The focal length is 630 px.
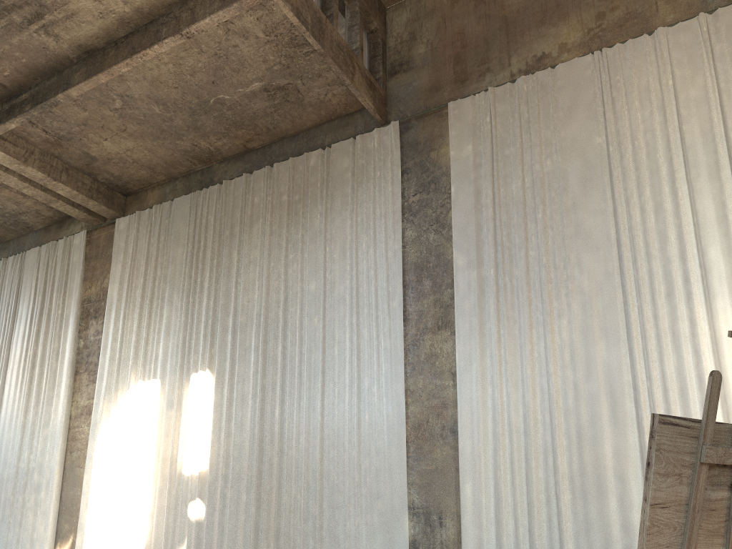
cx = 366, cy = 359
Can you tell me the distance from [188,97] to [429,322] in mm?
6479

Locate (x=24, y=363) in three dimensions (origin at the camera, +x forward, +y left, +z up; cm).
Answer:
(1575, 856, -10)

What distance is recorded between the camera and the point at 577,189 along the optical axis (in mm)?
9618

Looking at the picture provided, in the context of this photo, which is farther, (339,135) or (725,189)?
(339,135)

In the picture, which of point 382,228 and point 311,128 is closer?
point 382,228

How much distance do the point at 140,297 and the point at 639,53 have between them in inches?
424

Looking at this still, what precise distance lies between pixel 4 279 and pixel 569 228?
1499cm

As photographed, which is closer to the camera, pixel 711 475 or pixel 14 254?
pixel 711 475

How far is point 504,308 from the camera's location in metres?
9.71

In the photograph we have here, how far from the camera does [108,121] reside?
12.8 meters

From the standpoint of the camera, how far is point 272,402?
455 inches

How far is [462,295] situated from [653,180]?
3212 mm

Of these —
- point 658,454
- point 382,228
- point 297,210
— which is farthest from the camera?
point 297,210

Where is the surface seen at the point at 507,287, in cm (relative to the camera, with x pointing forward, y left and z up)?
(981, -220, 113)

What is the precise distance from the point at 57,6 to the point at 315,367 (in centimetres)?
715

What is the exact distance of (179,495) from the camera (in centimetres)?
1217

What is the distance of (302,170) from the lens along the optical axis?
41.3 ft

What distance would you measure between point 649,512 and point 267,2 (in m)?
10.5

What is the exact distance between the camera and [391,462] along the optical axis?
33.0 ft

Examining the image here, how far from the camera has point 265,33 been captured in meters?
10.5

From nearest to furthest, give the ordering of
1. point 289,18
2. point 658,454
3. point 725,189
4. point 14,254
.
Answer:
point 658,454
point 725,189
point 289,18
point 14,254

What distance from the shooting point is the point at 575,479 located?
340 inches

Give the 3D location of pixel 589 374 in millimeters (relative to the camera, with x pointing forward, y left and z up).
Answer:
(8868, -3153, -219)
